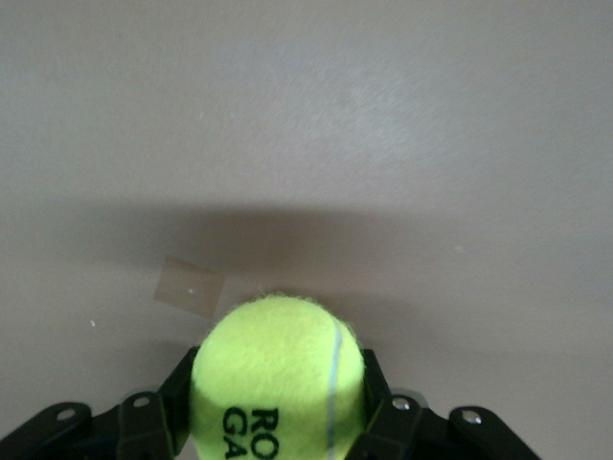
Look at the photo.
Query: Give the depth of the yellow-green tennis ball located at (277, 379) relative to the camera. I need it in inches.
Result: 4.4 in
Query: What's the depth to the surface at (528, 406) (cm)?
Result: 18.6 cm
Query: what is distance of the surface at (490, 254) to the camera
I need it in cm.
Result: 17.6 cm
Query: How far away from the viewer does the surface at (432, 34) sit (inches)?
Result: 6.4 in
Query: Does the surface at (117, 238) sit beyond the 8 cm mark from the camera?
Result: Yep
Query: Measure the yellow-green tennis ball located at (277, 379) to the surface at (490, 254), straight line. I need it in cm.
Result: 12.1 cm
